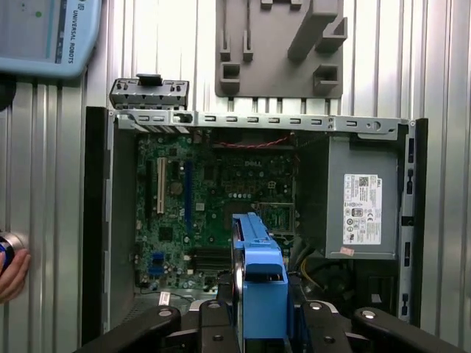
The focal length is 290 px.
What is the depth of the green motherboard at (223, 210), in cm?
44.5
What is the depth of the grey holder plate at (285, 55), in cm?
46.2
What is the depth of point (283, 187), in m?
0.456
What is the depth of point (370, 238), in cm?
31.9
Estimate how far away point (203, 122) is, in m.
0.299
